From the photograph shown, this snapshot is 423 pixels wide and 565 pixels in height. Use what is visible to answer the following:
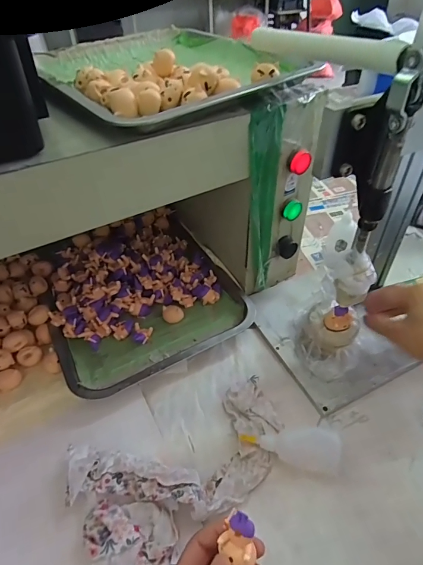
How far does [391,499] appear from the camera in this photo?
358mm

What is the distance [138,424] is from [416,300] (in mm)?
326

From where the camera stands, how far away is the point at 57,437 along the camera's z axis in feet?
1.364

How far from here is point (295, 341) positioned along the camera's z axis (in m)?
0.485

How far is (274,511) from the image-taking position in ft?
1.169

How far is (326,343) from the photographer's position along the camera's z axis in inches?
17.63

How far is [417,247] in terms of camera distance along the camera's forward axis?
619 mm

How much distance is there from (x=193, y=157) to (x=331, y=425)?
1.499ft

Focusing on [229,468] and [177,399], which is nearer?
[229,468]

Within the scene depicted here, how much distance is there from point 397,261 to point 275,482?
15.81 inches

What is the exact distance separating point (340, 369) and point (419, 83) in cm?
31.2

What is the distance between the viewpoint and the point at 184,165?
0.621m

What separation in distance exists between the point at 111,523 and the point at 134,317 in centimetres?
25.2

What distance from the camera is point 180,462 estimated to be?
38.8 centimetres

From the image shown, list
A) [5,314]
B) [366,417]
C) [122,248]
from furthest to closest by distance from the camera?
[122,248], [5,314], [366,417]

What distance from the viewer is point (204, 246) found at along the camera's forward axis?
0.590 m

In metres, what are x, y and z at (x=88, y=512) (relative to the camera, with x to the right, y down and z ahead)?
(-0.118, 0.222, 0.346)

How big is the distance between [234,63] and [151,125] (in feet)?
0.713

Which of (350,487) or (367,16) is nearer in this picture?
(350,487)

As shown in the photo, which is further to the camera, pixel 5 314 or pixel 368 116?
pixel 5 314

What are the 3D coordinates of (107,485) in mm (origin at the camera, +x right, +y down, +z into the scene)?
(-104, 203, 361)

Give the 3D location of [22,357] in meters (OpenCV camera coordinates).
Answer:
(-0.241, 0.096, 0.457)

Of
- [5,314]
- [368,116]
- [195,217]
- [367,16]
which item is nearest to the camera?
[368,116]
